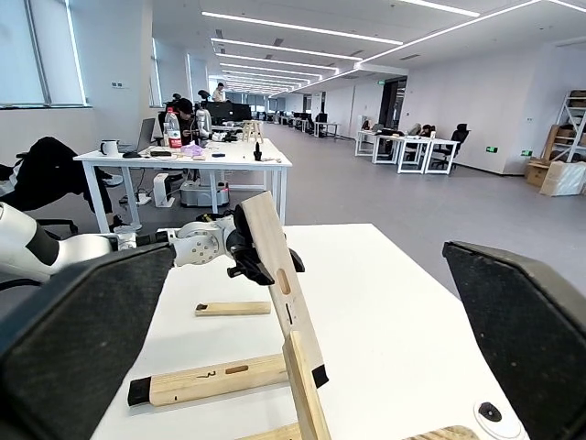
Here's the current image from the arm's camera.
Tell me how far into the scene the surface at column 391, row 394 sits, measured from the camera. In mm, please.
Answer:
393
Find the distance between the surface at column 218, row 333 and the camera. In mm, please.
Answer:
475
Depth of the surface at column 244, row 251 from the viewer, in mm?
Answer:
363
Depth reading at the surface at column 423, row 356, in mm?
Answer:
460
How far back is the surface at column 344, row 411 relative to the surface at column 59, row 340, as seen by the camera, in mm?
Answer:
317
